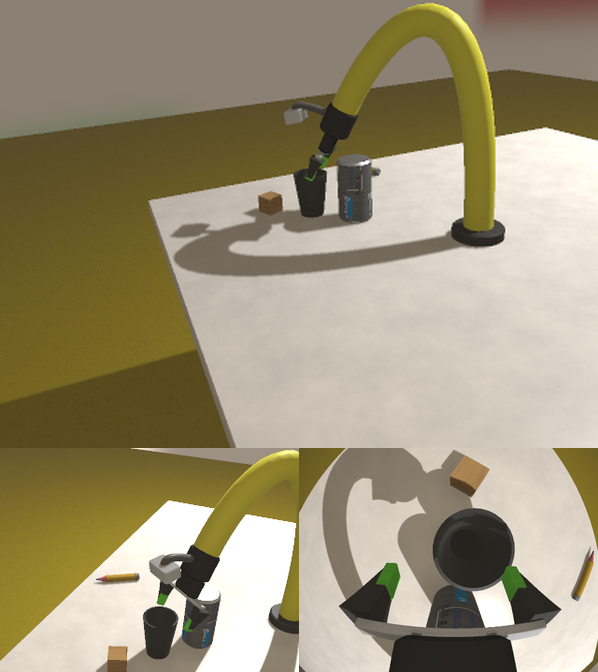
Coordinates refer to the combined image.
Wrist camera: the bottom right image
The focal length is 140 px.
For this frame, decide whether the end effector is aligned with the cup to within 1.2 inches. No.
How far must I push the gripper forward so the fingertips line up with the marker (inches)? 2.0
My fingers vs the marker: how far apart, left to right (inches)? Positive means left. -10.9
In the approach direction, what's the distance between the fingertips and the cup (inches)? 3.3
